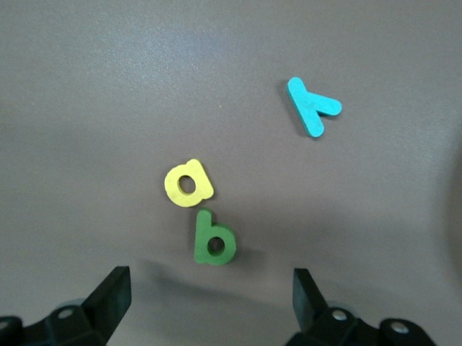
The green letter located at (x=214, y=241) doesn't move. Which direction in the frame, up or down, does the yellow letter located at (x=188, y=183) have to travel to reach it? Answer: Down.
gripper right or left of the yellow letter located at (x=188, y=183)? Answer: Right.
